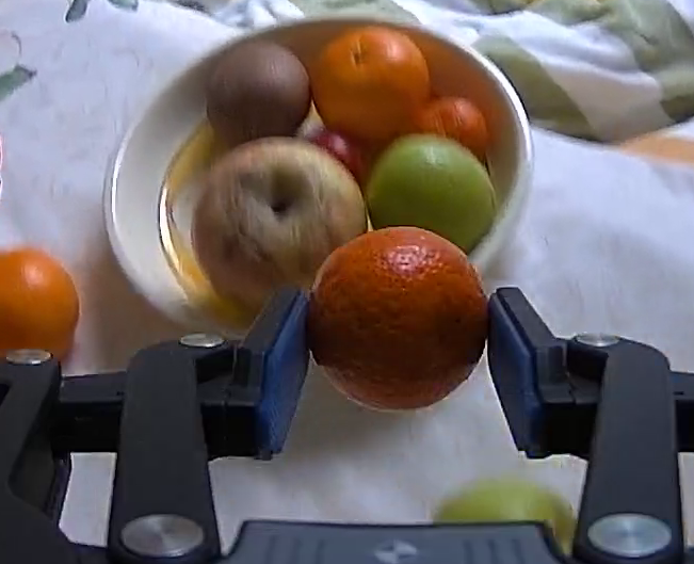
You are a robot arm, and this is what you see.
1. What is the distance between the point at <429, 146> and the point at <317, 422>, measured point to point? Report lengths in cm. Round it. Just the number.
12
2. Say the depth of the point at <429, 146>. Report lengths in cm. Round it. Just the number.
32
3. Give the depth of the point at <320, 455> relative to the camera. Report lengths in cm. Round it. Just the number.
31
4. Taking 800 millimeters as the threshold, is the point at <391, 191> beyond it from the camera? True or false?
false
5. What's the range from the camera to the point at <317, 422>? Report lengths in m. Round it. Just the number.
0.32
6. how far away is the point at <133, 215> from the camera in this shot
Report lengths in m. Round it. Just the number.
0.36
